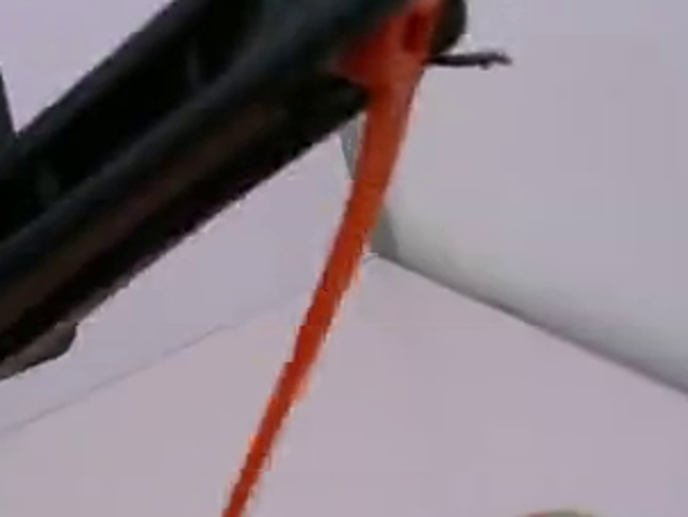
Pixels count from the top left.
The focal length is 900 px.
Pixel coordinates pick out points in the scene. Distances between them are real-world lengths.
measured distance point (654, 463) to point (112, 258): 0.553 m
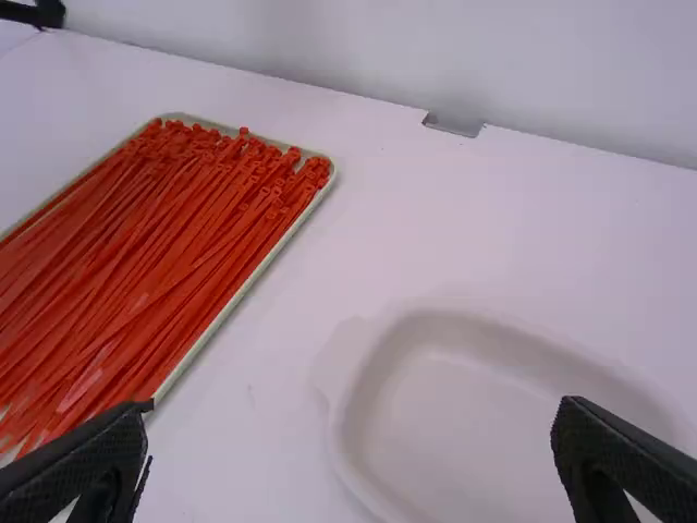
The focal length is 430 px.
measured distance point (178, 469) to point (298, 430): 0.083 m
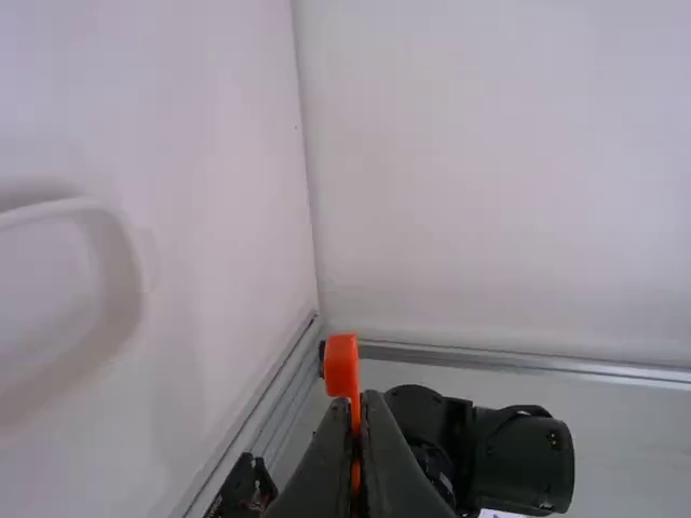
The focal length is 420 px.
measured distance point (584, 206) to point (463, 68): 0.351 m
